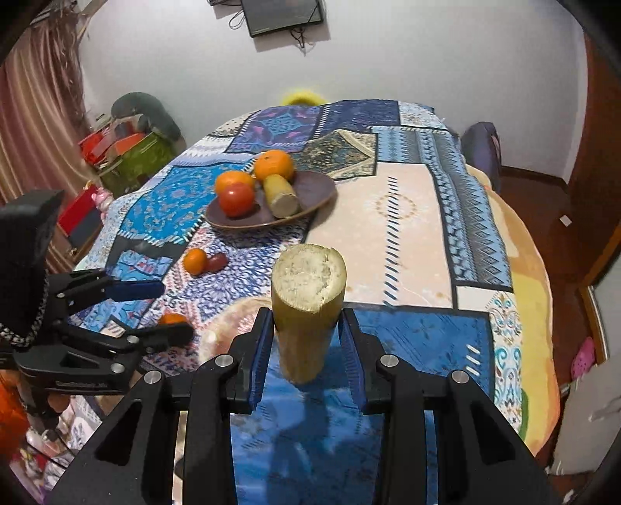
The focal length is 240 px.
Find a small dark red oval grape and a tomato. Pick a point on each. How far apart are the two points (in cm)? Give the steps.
Small dark red oval grape: at (218, 260), depth ≈ 27.7 cm
Tomato: at (236, 200), depth ≈ 30.5 cm
Difference across the image ≈ 8.0 cm
Depth difference = 30.5 - 27.7 = 2.8 cm
Total distance = sqrt(difference across the image^2 + depth difference^2) = sqrt(8.0^2 + 2.8^2) = 8.5 cm
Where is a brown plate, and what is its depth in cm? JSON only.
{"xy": [313, 188], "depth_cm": 34.6}
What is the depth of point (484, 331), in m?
0.167
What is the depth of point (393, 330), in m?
0.193
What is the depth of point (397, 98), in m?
1.054
